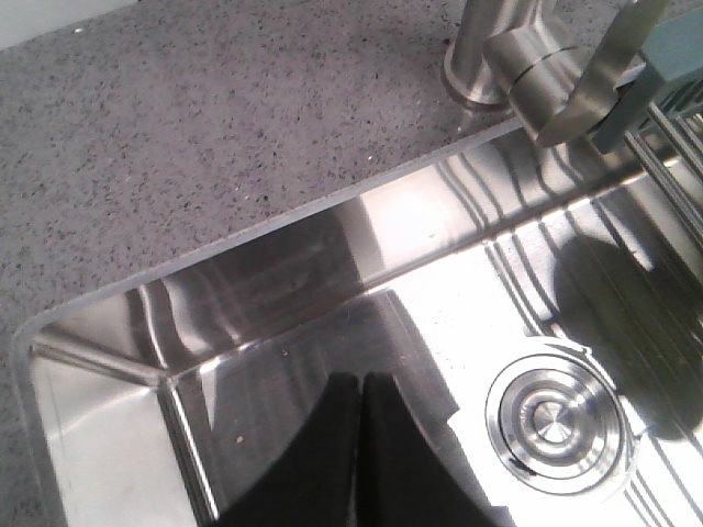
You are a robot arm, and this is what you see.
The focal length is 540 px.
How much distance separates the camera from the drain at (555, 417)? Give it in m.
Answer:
0.431 metres.
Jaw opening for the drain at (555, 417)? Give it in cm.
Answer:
10.4 centimetres.
